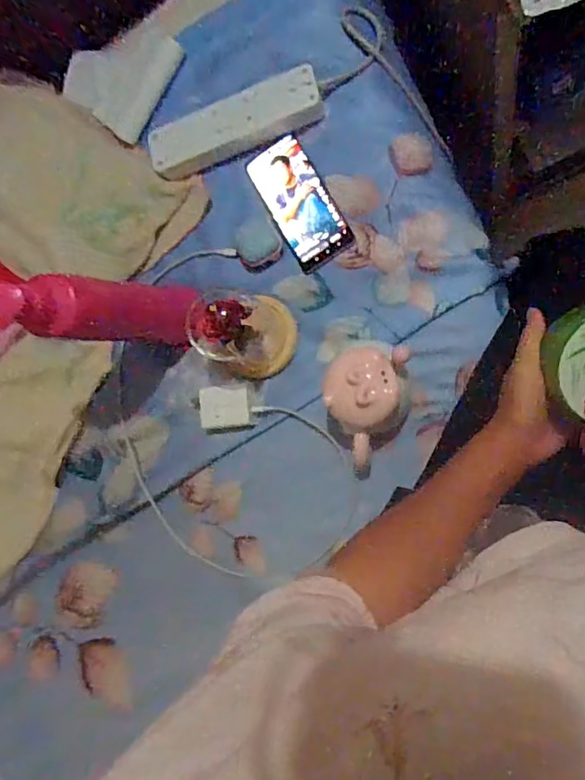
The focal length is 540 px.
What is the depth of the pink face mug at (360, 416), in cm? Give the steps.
Edges: (365, 341), (365, 475)
Actual span across the view ~ 14.6 cm
Apparent span = 475 - 341 = 134 px
Depth = focal length * actual span / apparent span = 540 * 14.6 / 134 = 58.8 cm
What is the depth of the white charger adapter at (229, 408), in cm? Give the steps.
Edges: (198, 407), (253, 407)
Actual span across the view ~ 6.7 cm
Apparent span = 253 - 198 = 55 px
Depth = focal length * actual span / apparent span = 540 * 6.7 / 55 = 65.8 cm
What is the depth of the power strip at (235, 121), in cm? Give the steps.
Edges: (151, 162), (319, 88)
Actual span across the view ~ 22.2 cm
Apparent span = sqrt((319 - 151)**2 + (162 - 88)**2) = 184 px
Depth = focal length * actual span / apparent span = 540 * 22.2 / 184 = 65.2 cm
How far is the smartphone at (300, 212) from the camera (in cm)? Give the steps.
Edges: (266, 149), (332, 259)
Actual span across the view ~ 15.5 cm
Apparent span = sqrt((332 - 266)**2 + (259 - 149)**2) = 128 px
Depth = focal length * actual span / apparent span = 540 * 15.5 / 128 = 65.4 cm
